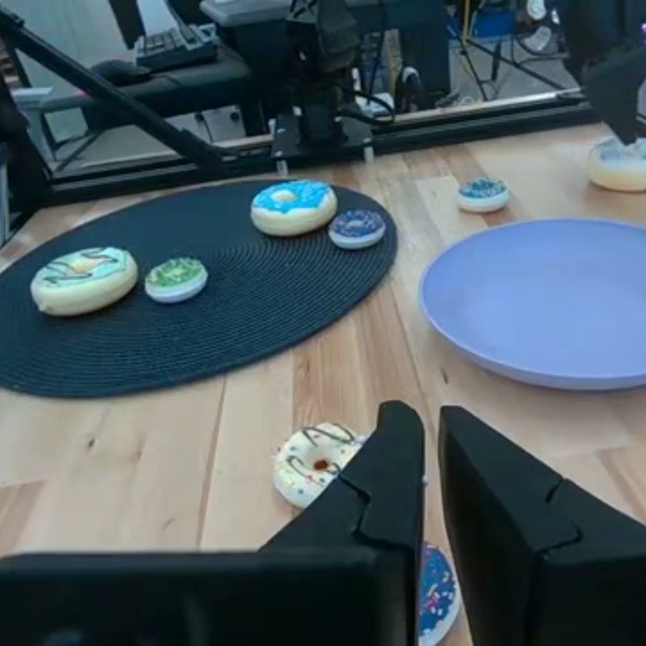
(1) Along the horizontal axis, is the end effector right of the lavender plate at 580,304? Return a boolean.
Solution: False
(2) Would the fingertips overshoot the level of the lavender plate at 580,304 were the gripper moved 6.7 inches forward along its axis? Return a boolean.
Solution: False
